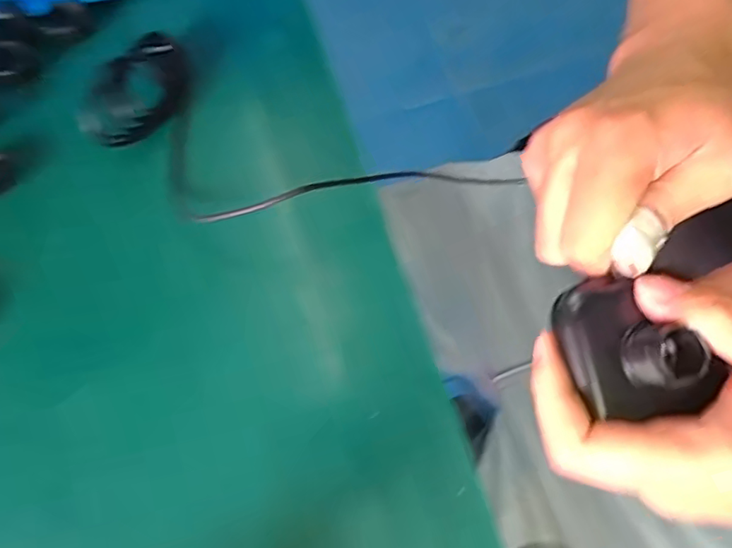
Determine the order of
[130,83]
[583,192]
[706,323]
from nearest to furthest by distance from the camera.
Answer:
1. [706,323]
2. [583,192]
3. [130,83]

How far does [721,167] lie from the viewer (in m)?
0.190

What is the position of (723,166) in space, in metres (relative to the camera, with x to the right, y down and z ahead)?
(0.125, -0.038, 0.190)

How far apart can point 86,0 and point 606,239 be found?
34.6 cm

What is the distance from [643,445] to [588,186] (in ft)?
0.293

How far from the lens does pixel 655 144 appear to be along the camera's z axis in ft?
0.614

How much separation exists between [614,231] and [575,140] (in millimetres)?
37

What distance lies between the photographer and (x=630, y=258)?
19.3 centimetres

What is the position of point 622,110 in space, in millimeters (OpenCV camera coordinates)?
(92, -59, 195)

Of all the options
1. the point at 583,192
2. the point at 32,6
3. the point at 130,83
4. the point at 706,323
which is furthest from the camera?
the point at 32,6

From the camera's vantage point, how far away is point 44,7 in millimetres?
341

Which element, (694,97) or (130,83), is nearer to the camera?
(694,97)

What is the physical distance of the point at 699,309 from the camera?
177mm

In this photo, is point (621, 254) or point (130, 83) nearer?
point (621, 254)

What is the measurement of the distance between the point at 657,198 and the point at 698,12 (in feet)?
0.352

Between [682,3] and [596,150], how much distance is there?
0.373ft

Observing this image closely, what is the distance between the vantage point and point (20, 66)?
32.6 cm

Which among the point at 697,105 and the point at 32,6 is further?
the point at 32,6

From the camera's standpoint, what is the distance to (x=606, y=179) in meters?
0.191

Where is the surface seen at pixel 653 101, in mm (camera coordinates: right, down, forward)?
(103, -62, 194)

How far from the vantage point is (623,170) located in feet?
0.620

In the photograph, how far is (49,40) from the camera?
0.334 metres

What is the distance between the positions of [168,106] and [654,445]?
0.297 m
